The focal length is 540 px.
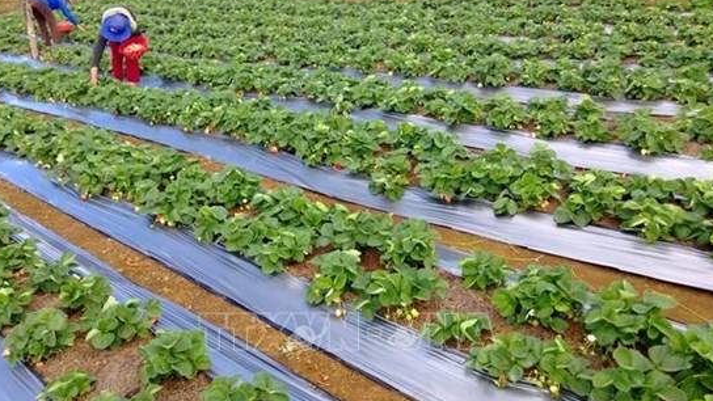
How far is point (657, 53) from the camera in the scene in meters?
7.05

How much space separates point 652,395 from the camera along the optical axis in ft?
8.00

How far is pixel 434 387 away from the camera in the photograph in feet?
9.35

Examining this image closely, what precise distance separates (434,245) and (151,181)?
2645 millimetres

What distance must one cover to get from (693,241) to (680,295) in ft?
1.57

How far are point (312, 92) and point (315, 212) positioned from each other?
316 cm

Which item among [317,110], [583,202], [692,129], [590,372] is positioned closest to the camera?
[590,372]

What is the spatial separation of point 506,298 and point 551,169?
5.36ft

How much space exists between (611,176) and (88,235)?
4402 millimetres

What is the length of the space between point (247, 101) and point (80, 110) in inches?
106

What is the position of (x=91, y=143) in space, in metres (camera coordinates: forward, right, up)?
(5.66, -2.81, 0.60)

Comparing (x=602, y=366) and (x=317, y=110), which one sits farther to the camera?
(x=317, y=110)

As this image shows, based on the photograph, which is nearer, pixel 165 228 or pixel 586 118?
pixel 165 228

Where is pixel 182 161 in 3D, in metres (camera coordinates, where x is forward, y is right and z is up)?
(5.09, -1.65, 0.37)

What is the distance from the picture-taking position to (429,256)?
3633 mm

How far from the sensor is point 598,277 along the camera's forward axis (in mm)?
3675

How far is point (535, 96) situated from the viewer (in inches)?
249

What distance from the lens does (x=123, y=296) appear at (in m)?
3.80

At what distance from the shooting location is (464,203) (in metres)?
4.46

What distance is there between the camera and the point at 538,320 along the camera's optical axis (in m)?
3.13

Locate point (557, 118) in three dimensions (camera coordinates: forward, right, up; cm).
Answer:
(536, 199, 81)

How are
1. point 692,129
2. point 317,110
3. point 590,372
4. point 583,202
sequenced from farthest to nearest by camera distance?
point 317,110, point 692,129, point 583,202, point 590,372

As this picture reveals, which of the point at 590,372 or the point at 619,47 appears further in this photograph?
the point at 619,47
